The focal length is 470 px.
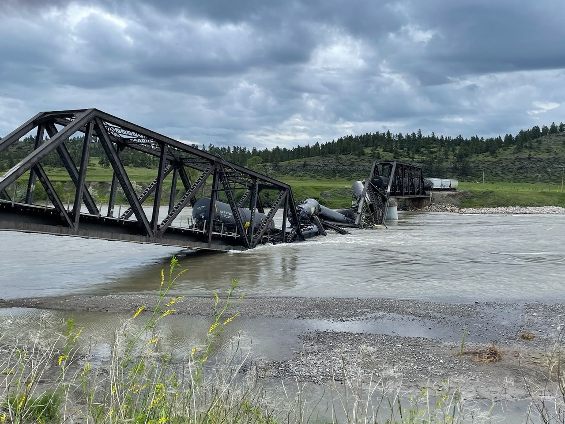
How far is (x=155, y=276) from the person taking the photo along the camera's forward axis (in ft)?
67.0

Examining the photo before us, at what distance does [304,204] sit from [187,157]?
18725 millimetres

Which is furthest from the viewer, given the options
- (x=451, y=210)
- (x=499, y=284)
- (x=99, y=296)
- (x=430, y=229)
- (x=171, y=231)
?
(x=451, y=210)

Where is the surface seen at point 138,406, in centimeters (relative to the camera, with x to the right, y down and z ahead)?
(-172, 233, 566)

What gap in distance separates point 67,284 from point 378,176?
4587 cm

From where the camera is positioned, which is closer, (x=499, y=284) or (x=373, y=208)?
(x=499, y=284)

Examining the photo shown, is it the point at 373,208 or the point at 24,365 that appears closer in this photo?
the point at 24,365

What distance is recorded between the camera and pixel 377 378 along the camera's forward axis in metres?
8.27

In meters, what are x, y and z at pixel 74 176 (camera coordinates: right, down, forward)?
(-8.03, -1.37, 18.26)

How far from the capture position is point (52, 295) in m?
15.9

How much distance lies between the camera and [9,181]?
14360mm

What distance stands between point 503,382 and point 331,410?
3.22 meters

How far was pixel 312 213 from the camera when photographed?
42294mm

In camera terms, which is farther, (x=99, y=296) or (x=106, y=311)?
(x=99, y=296)

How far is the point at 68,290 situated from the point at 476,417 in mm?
15164

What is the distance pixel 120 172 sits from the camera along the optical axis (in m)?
18.3

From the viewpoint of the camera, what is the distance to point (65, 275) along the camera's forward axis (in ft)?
65.7

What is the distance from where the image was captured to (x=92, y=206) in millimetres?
19744

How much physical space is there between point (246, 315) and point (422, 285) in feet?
27.9

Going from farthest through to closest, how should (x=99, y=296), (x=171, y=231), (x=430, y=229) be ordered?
(x=430, y=229) > (x=171, y=231) > (x=99, y=296)

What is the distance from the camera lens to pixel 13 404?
3.95 metres

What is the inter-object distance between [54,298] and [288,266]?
11.5 metres

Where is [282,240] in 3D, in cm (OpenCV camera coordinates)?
(-2, 200, 3322)
